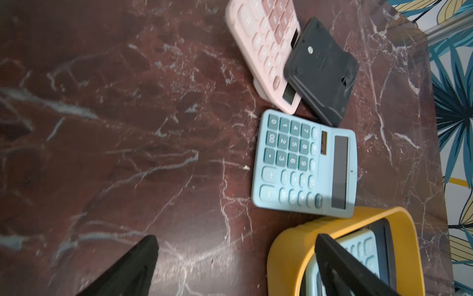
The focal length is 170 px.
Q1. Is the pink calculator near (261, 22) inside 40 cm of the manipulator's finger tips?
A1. yes

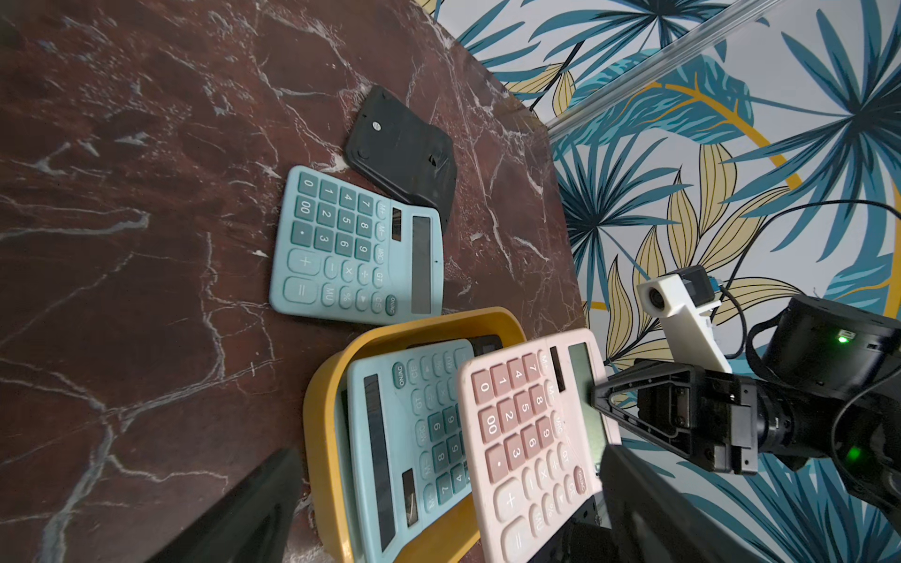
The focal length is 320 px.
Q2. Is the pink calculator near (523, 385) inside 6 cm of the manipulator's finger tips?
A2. no

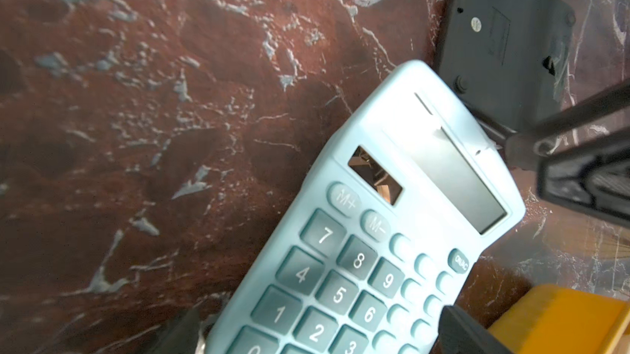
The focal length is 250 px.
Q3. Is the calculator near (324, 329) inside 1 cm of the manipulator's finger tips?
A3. no

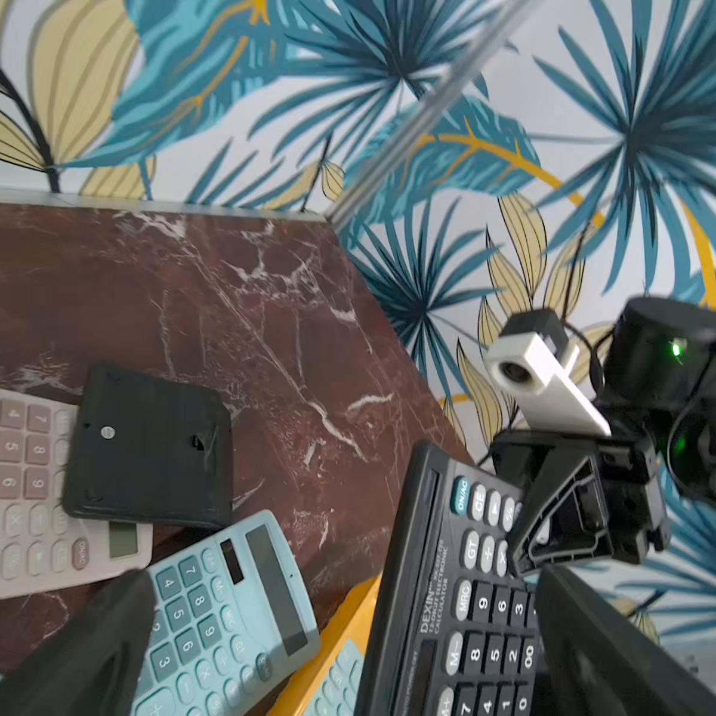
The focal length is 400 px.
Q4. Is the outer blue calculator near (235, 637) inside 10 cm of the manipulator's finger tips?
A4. no

